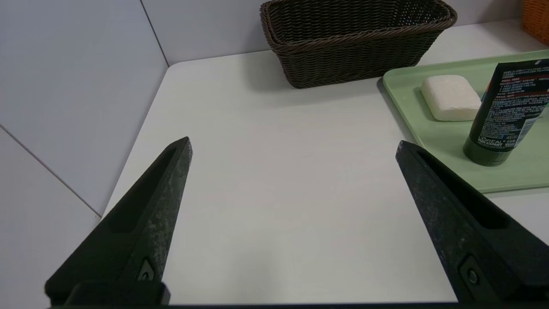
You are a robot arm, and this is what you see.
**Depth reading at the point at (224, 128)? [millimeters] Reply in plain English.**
That's 451 millimetres.

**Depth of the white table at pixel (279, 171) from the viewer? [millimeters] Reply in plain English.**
Approximately 373 millimetres.

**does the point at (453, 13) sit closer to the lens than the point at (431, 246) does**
no

